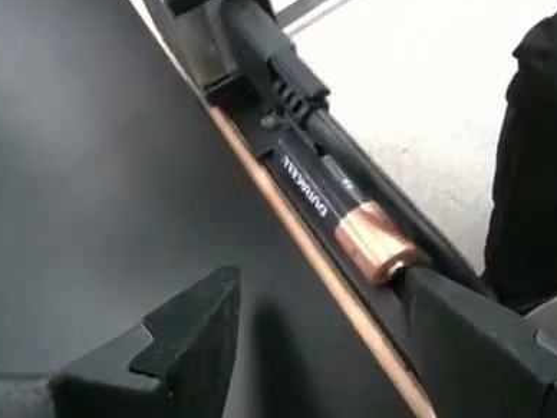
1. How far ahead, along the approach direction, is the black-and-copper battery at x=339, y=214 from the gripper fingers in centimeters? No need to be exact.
Roughly 1 centimeter ahead of the tips.
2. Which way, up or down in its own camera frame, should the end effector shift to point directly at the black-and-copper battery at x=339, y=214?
That's a move up.
